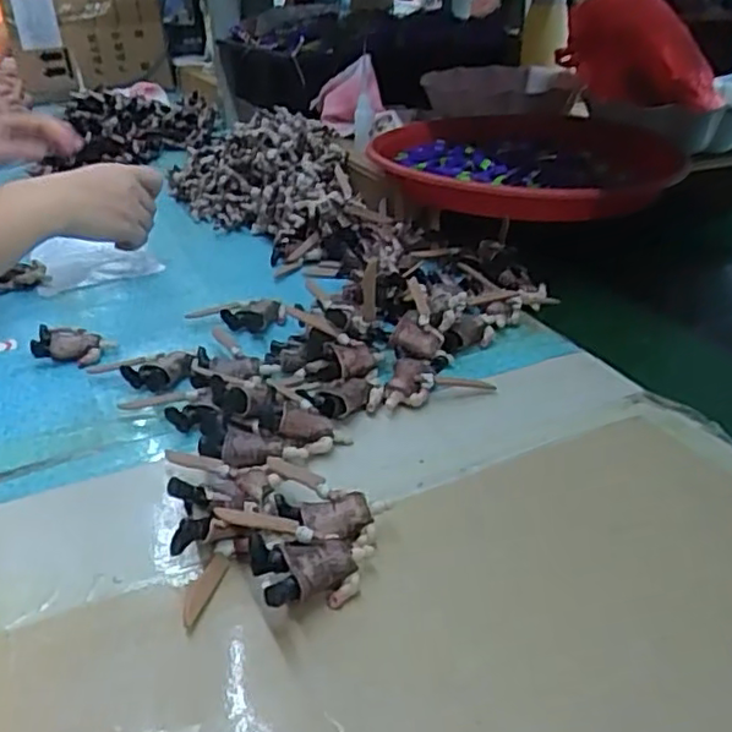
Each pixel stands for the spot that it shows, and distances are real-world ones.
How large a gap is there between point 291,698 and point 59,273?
549 millimetres

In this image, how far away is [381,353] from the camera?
0.520 meters

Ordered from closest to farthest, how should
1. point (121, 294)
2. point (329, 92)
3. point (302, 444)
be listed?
1. point (302, 444)
2. point (121, 294)
3. point (329, 92)

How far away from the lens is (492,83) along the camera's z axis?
94.1 cm

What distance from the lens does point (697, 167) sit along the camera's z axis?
0.746m

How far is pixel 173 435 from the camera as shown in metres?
0.469

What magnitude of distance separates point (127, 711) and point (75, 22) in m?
1.584

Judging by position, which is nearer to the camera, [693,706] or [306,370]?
[693,706]

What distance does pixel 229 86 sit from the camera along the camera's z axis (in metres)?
1.154

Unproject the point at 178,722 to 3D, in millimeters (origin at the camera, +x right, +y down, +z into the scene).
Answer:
(-74, 141, 292)

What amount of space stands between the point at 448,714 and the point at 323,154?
626 mm

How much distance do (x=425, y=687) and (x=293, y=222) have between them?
0.489 meters

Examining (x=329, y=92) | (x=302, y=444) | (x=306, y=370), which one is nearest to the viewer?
(x=302, y=444)

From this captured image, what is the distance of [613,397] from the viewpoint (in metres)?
0.483

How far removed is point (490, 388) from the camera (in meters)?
0.493

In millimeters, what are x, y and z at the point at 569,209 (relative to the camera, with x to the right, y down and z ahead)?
(166, -127, 600)

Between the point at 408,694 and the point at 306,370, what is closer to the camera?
the point at 408,694

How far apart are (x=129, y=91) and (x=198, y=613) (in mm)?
1218

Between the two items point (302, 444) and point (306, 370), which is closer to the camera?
point (302, 444)

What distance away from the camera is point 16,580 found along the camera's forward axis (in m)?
0.366

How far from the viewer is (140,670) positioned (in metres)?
0.315

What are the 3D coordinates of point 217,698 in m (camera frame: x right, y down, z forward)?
(-0.061, 0.135, 0.300)

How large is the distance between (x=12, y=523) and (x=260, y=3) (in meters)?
1.192
